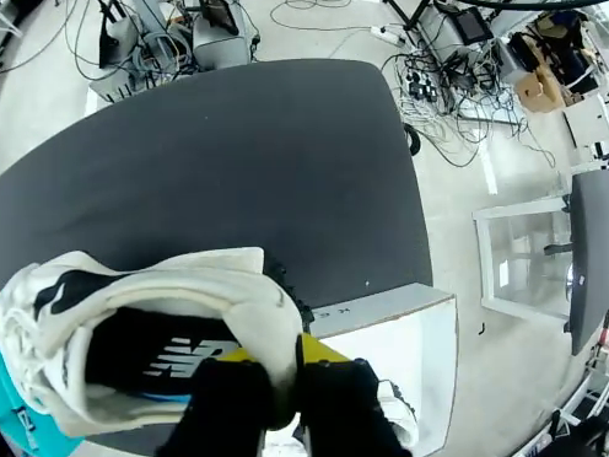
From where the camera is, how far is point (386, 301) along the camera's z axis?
0.324 m

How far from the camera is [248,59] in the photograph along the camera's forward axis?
98.2cm

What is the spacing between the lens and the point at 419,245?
0.384m

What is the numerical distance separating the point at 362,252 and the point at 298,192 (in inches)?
5.01

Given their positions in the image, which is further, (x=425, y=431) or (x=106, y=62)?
(x=106, y=62)

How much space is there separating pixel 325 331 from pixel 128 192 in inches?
14.03

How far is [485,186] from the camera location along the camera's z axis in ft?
4.214

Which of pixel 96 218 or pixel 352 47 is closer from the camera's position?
pixel 96 218

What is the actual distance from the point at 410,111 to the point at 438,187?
1.442 feet

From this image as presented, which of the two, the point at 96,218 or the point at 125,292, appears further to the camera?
the point at 96,218

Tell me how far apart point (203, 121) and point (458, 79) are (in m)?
1.569

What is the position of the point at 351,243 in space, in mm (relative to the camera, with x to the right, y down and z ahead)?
(69, 22, 372)

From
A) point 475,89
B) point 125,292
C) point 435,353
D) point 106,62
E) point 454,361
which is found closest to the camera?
point 125,292

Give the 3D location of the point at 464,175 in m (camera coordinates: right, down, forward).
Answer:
(0.928, -0.317, 1.267)

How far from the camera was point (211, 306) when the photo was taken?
100 mm

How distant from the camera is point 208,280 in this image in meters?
0.104

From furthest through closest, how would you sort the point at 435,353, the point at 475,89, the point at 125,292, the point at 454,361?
the point at 475,89 → the point at 435,353 → the point at 454,361 → the point at 125,292

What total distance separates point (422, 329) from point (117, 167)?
57.0cm

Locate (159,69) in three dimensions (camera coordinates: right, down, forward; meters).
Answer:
(-0.688, -0.802, 0.947)

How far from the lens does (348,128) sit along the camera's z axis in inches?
15.05

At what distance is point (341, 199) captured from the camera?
14.73 inches

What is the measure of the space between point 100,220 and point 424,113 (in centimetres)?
150.7

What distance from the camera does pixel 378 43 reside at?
1245 millimetres
